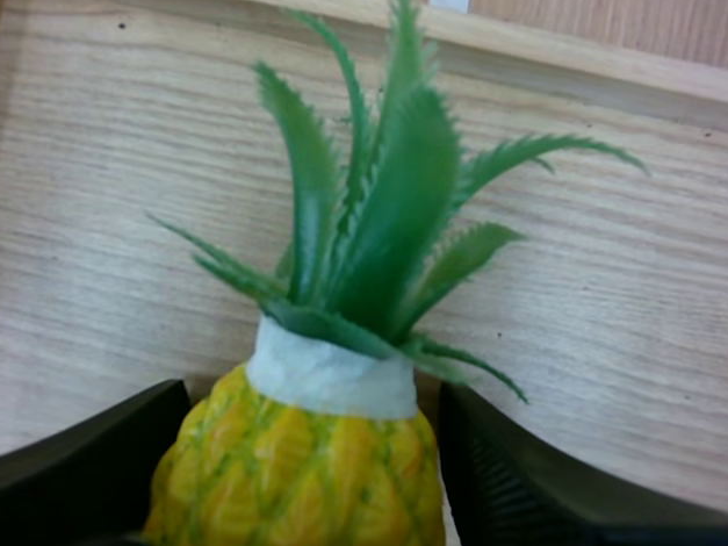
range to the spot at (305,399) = 7.9 cm
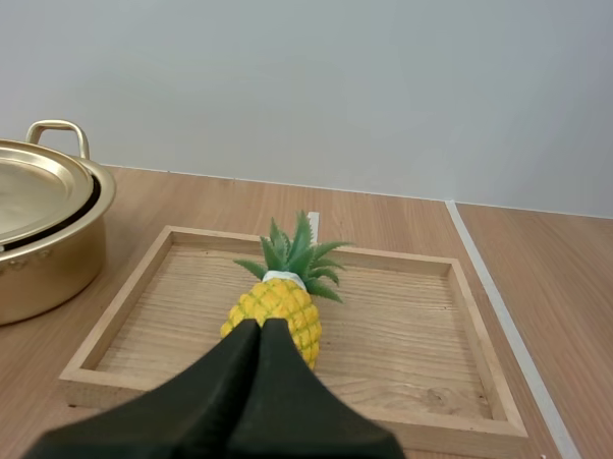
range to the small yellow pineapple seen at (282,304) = 22.0 cm
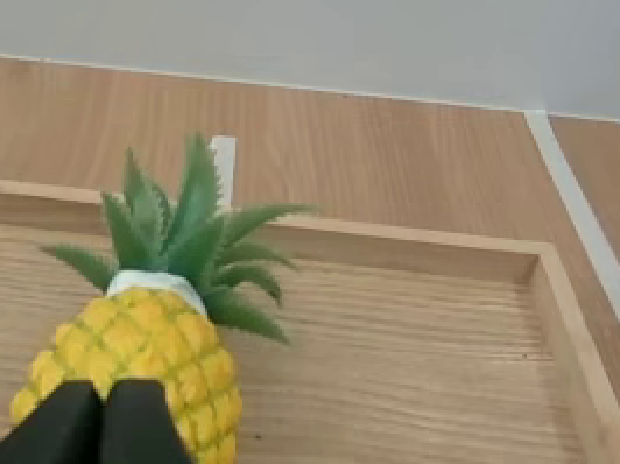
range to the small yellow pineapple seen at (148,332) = 22.3 cm
